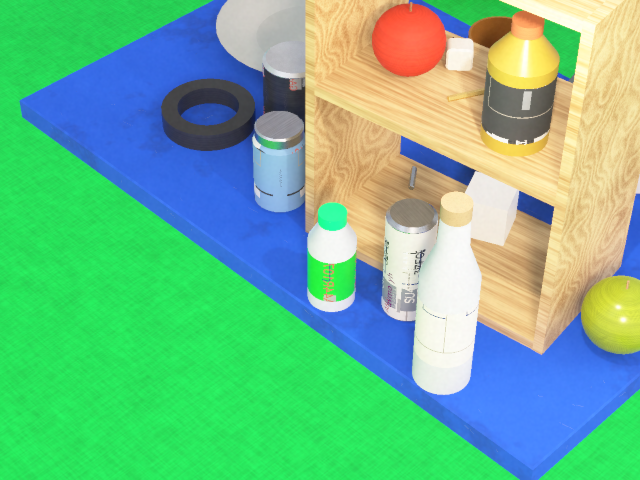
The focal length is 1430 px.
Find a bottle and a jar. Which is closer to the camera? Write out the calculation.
Bottle: at (519, 89), depth ≈ 133.8 cm
Jar: at (279, 161), depth ≈ 158.6 cm
Compare the depths: 133.8 < 158.6
Closer: bottle
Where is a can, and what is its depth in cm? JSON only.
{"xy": [406, 254], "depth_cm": 144.6}
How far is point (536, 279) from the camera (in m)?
1.549
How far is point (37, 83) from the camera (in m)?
3.375
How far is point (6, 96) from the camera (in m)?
3.336
